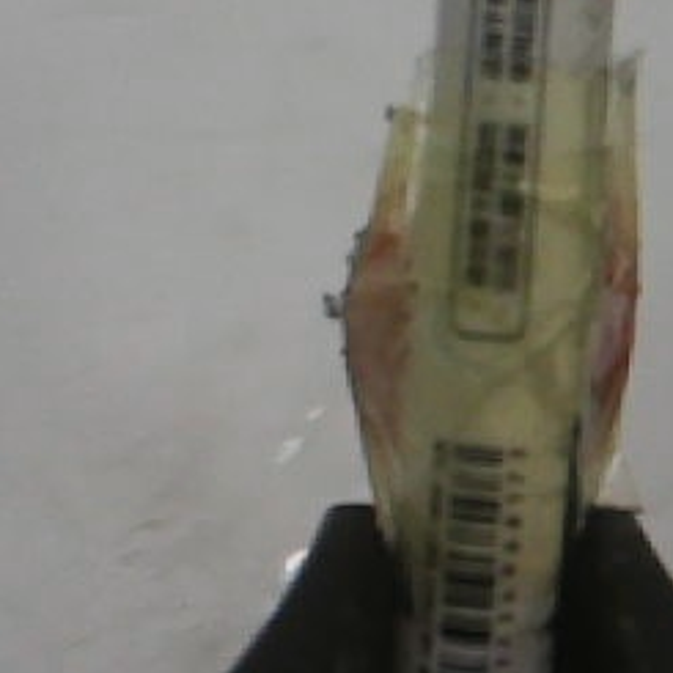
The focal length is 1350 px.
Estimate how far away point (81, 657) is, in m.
0.165
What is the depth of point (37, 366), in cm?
17.4
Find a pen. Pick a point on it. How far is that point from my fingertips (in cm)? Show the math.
Where the fingertips would meet: at (477, 607), depth ≈ 11.6 cm
Pen: at (537, 31), depth ≈ 9.1 cm
Forward = object depth - fingertip depth = 9.1 - 11.6 = -2.5 cm
Right of the fingertips ≈ 0.4 cm
Down from the fingertips ≈ -4.6 cm
Distance = sqrt(forward^2 + right^2 + down^2) = sqrt((-2.5)^2 + 0.4^2 + (-4.6)^2) = 5.3 cm
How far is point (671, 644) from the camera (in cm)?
9.0
